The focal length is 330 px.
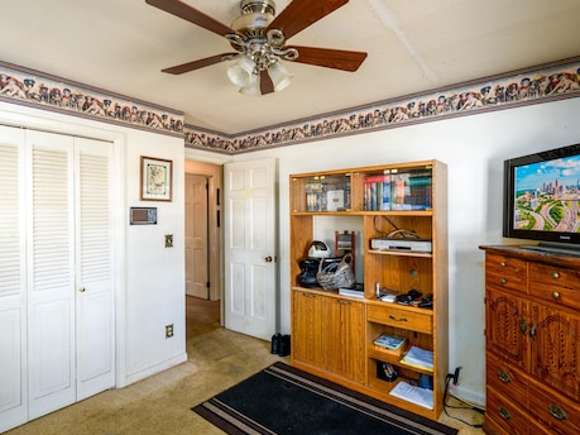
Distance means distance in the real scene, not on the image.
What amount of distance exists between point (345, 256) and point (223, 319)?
206 centimetres

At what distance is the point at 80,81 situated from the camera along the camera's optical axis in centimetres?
246

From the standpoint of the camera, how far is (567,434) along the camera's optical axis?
5.87 feet

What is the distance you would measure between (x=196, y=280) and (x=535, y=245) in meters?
4.94

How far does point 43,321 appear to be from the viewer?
2.34 meters

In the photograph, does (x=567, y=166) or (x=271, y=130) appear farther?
(x=271, y=130)

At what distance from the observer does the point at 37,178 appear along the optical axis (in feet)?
7.53

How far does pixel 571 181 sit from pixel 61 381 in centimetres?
372

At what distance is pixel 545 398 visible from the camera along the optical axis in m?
1.93

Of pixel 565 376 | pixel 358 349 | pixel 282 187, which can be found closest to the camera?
pixel 565 376

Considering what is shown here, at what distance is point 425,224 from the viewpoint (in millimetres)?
2883

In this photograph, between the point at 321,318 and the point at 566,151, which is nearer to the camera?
the point at 566,151

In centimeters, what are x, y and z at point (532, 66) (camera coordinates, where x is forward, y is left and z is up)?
(244, -167, 105)

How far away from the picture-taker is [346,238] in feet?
10.8

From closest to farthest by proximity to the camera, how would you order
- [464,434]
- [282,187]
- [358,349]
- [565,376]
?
[565,376], [464,434], [358,349], [282,187]

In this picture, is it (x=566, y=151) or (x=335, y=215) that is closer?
(x=566, y=151)

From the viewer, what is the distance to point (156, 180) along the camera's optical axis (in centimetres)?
300

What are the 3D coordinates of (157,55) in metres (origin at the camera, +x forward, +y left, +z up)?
(2.05, 0.87, 1.05)

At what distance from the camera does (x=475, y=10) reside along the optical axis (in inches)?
68.7

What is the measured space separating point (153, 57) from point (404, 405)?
310cm

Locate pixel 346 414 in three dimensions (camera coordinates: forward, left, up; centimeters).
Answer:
(252, -41, -148)

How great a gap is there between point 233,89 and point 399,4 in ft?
4.68

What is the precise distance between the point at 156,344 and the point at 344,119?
2.86m
